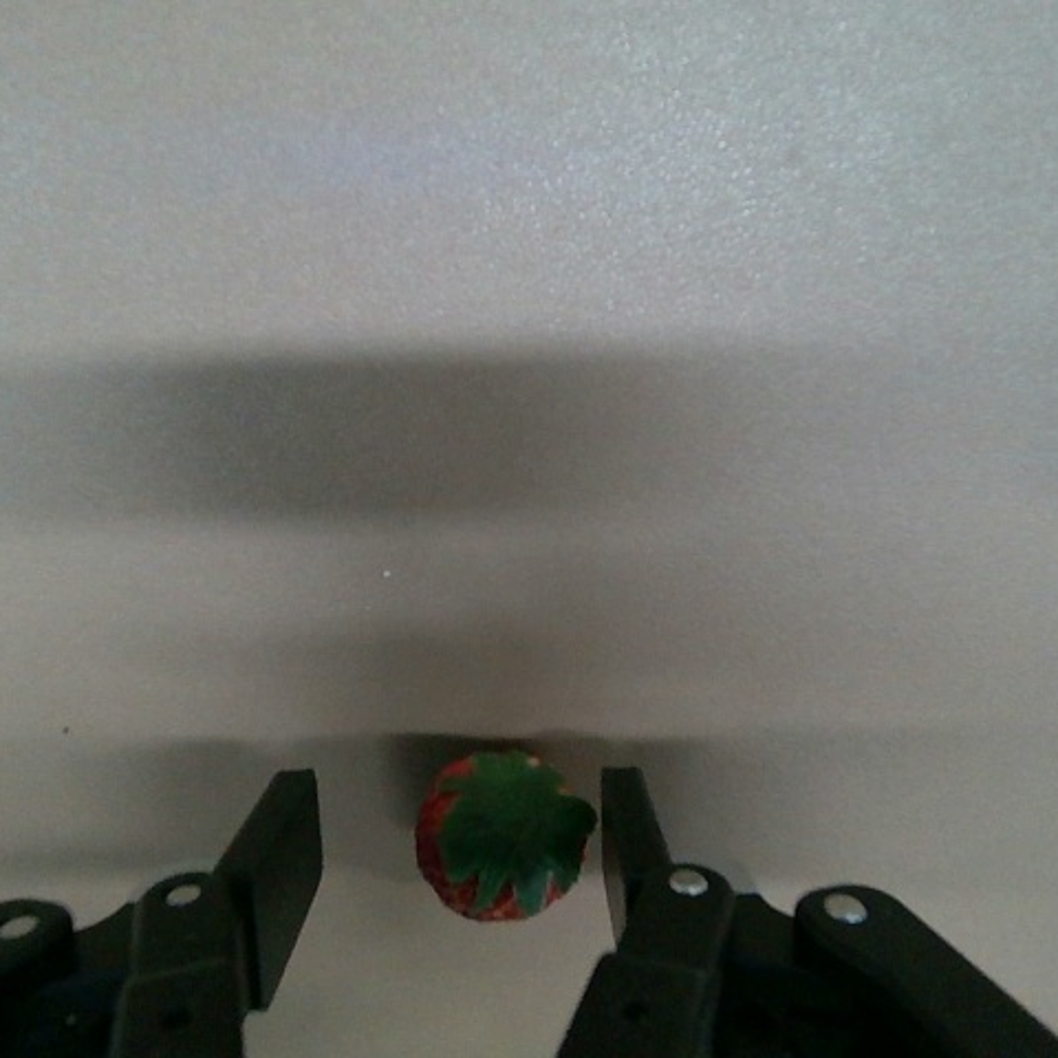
Width across the red strawberry, please. Answer in a sentence.
That'd be about 29 millimeters.
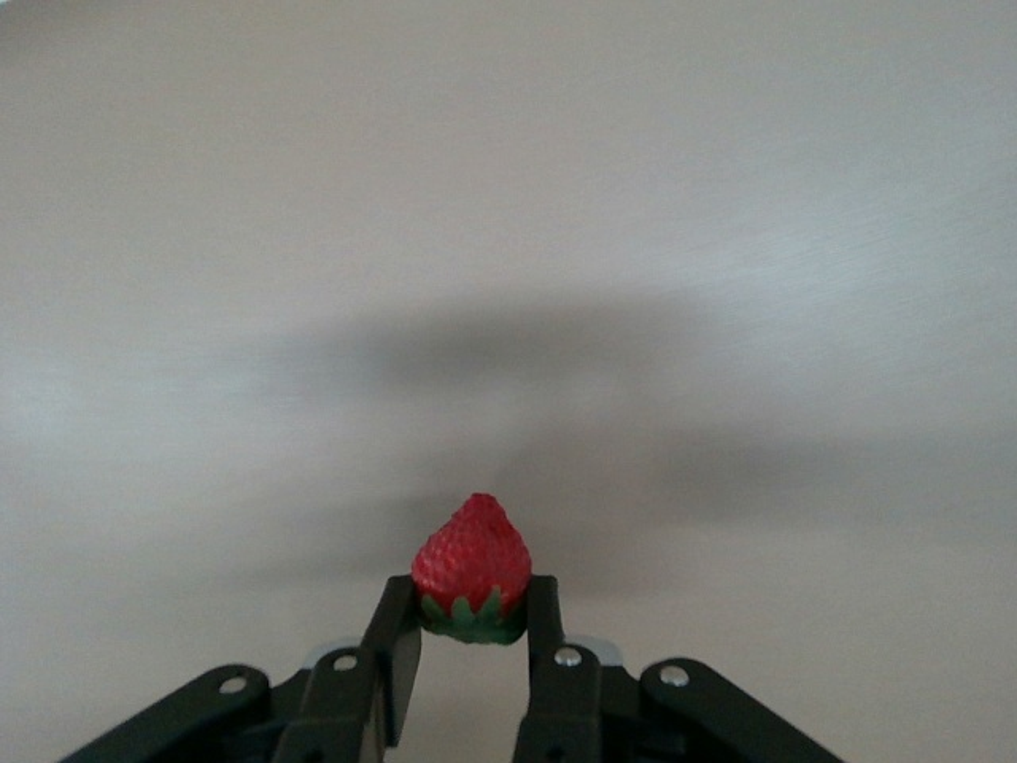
Width across the strawberry, please. Answer in a sentence.
That'd be about 29 millimeters.
